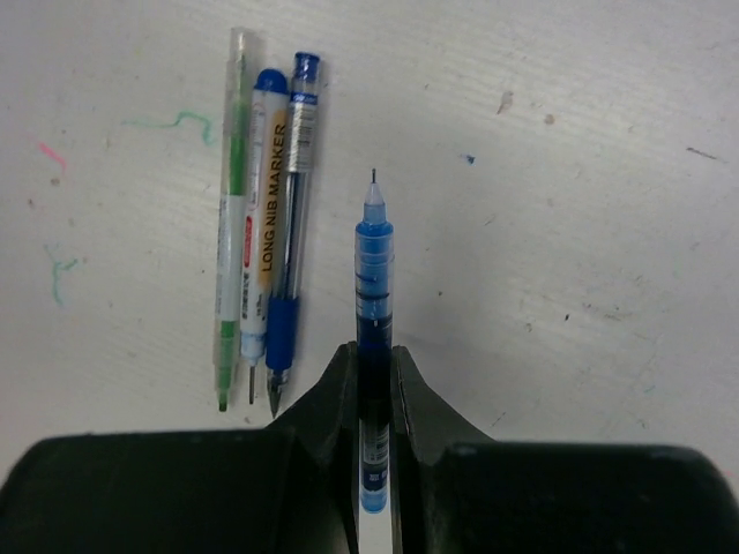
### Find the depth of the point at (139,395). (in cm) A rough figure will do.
The camera sees the point at (139,395) at a depth of 20 cm.

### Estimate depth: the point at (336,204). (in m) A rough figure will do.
From the lens, the point at (336,204) is about 0.16 m away.

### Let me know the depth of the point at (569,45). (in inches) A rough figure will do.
The point at (569,45) lies at roughly 5 in from the camera.

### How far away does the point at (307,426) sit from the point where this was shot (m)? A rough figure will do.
Seen from the camera, the point at (307,426) lies at a depth of 0.08 m.

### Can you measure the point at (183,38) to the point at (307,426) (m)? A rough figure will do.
In the real scene, the point at (183,38) and the point at (307,426) are separated by 0.14 m, point to point.

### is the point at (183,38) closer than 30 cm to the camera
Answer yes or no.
Yes.

